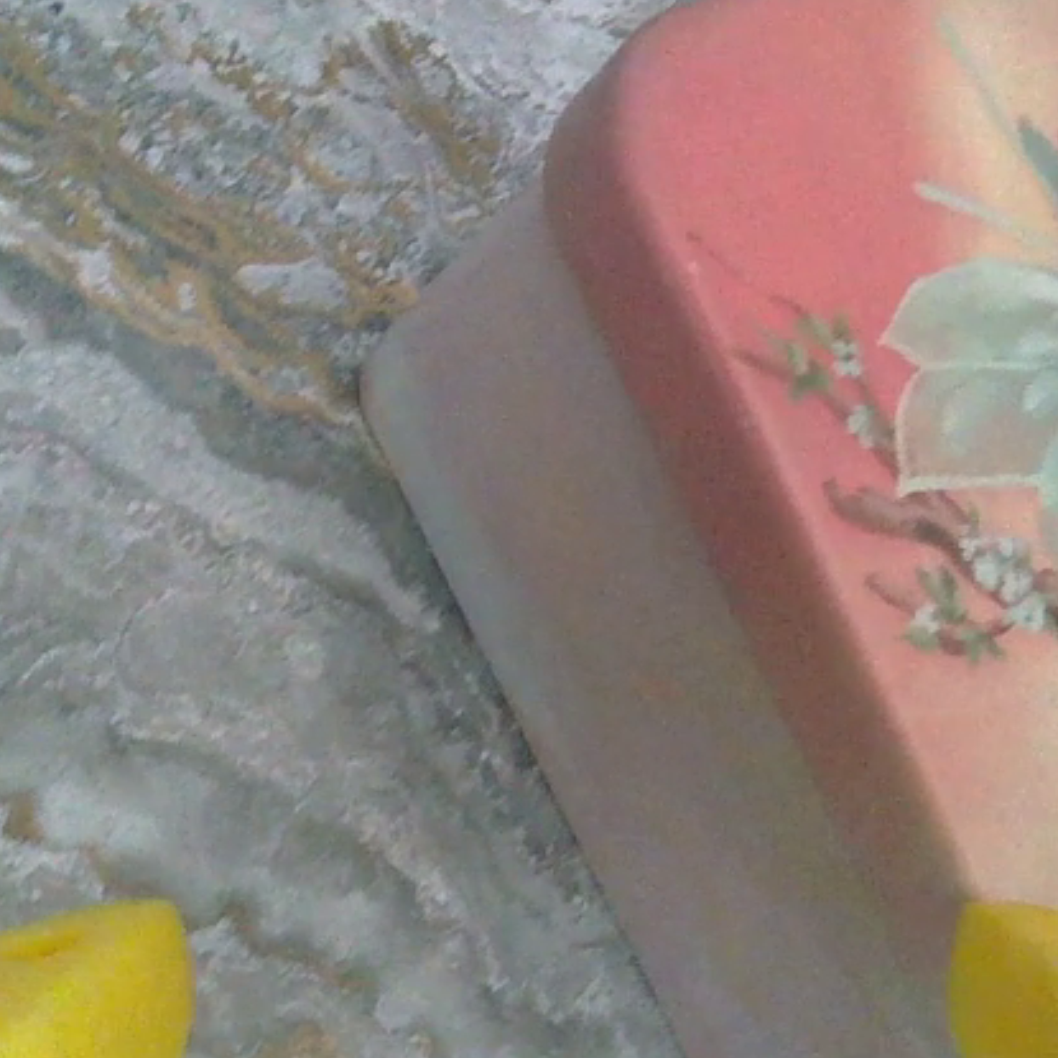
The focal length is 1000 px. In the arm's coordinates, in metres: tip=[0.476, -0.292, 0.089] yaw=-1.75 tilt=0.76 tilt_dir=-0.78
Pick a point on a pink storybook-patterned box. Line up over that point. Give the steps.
Pink storybook-patterned box: pixel (868, 444)
Spot straight below the gripper: (362, 876)
Offset right in the image ≈ 0.017 m
Offset up in the image ≈ 0.046 m
Image right, in the arm's axes = (cos(yaw), sin(yaw)) = (cos(-1.75), sin(-1.75)) = (-0.178, -0.984)
Image up, in the arm's axes = (-sin(yaw), cos(yaw)) = (0.984, -0.178)
Move = offset right × image right + offset up × image up = 0.017 × (-0.178, -0.984) + 0.046 × (0.984, -0.178) = (0.042, -0.025) m
New position = tip + move = (0.476, -0.292) + (0.042, -0.025) = (0.518, -0.317) m
Distance to move = √(0.042² + (-0.025)²) = 0.049 m
Lined up already (within 0.02 m)? 0.049 ≥ 0.02, so no
